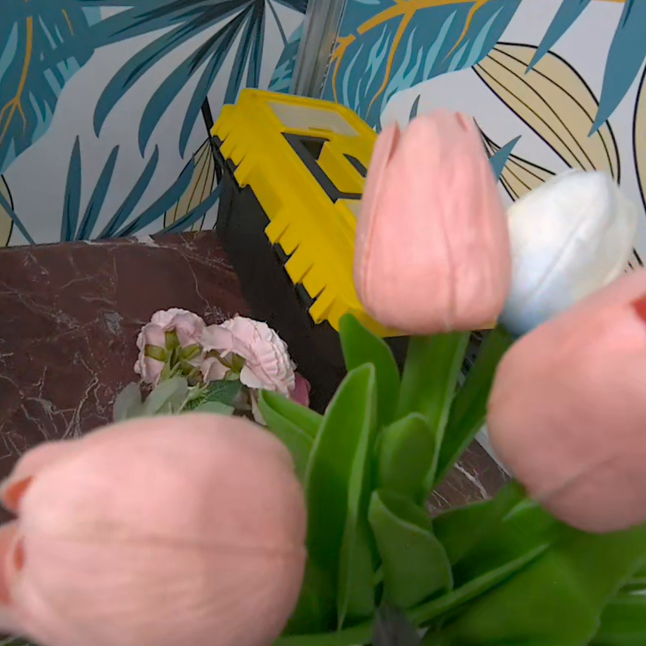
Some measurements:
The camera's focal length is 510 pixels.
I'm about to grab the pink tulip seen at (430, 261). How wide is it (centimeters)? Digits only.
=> 3.0
